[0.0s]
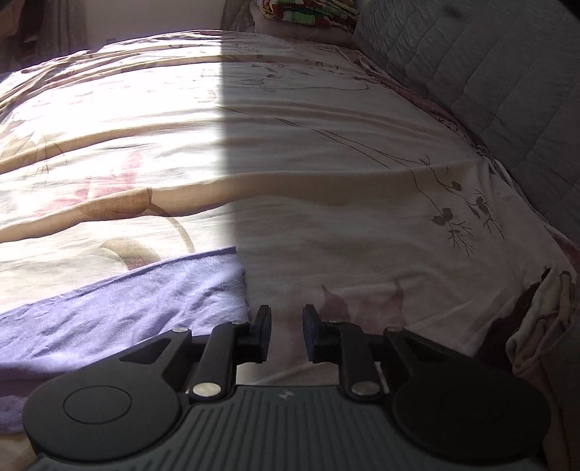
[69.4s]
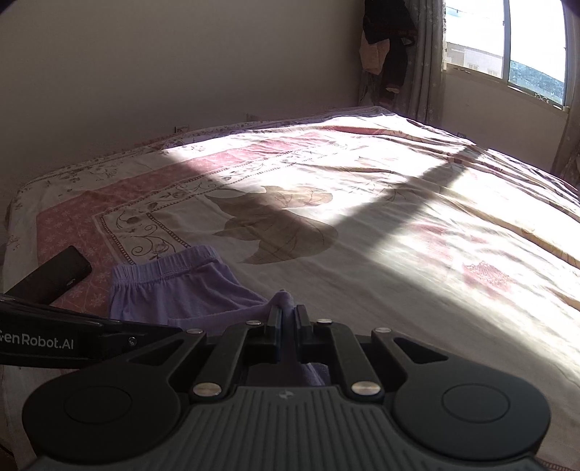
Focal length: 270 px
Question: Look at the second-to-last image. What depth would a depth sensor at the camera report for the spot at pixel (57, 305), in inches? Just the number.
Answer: 6.1

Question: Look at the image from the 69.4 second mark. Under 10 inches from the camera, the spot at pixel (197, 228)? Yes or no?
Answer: no

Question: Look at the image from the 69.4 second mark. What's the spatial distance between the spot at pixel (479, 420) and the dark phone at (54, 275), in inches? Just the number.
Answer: 14.8

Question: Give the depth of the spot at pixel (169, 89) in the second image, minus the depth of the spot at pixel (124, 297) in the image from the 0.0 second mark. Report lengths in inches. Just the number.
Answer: 40.1

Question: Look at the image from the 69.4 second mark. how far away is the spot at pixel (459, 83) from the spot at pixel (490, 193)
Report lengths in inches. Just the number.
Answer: 77.7

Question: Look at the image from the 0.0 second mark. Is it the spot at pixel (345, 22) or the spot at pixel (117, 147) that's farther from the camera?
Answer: spot at pixel (345, 22)

